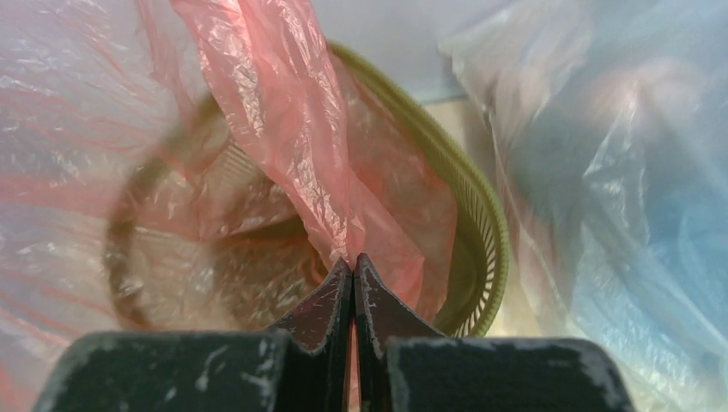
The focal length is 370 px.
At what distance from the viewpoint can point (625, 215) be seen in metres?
0.235

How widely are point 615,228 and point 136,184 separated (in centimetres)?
34.8

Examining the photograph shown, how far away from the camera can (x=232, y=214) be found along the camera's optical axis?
1.005 ft

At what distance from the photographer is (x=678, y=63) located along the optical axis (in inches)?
8.83

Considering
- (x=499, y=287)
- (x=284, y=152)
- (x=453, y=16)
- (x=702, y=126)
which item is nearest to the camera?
(x=284, y=152)

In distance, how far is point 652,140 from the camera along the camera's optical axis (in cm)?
22.5

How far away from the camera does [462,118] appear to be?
0.521 meters

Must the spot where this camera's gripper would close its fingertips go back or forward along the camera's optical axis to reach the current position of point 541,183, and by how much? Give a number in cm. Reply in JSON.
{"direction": "forward", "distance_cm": 13.0}

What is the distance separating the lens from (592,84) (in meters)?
0.259

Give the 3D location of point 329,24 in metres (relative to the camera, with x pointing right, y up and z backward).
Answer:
(-0.042, 0.221, -0.443)

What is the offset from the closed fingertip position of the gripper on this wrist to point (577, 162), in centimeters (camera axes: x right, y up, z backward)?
(15.1, 5.2, -10.6)

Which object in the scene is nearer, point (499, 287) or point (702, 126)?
point (499, 287)

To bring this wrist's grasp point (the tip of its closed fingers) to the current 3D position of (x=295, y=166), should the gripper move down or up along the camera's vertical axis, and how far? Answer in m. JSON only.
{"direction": "up", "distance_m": 0.037}

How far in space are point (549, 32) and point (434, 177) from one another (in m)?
0.187

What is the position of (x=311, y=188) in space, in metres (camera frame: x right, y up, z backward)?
(-0.020, 0.008, -0.142)

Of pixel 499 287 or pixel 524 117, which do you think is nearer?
pixel 499 287

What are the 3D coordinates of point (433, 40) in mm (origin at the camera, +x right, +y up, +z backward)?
(88, 212, -468)

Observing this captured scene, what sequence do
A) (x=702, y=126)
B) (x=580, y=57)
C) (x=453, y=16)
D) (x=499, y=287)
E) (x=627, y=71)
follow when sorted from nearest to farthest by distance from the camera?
(x=499, y=287), (x=702, y=126), (x=627, y=71), (x=580, y=57), (x=453, y=16)

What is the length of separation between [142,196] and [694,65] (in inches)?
15.29

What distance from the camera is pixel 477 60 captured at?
39.3cm

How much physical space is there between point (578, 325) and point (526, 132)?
5.95 inches

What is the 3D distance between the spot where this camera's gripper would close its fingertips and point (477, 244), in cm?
10.0

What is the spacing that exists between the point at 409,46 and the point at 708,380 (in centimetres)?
43.4

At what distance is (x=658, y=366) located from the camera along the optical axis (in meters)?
0.242

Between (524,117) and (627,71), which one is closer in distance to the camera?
(627,71)

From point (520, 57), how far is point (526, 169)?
0.106 m

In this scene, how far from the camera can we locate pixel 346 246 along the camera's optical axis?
138mm
